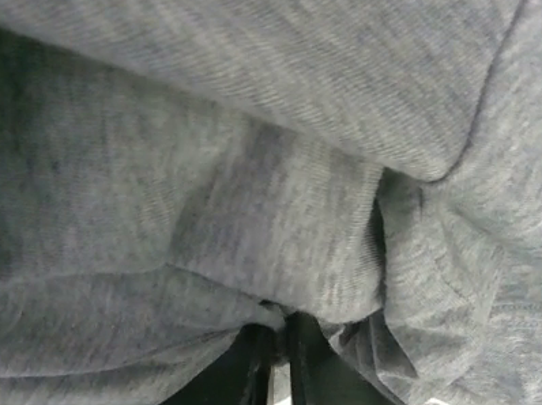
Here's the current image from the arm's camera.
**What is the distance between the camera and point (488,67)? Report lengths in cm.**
It's roughly 8.3 cm from the lens.

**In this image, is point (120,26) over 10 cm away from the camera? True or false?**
False

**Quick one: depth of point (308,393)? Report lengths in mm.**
82 mm.

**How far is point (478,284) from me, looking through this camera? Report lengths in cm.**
Somewhere near 13.5 cm.

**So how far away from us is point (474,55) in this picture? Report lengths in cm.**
Around 8.2 cm.

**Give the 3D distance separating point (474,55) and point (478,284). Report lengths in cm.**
About 7.3 cm, straight-line.

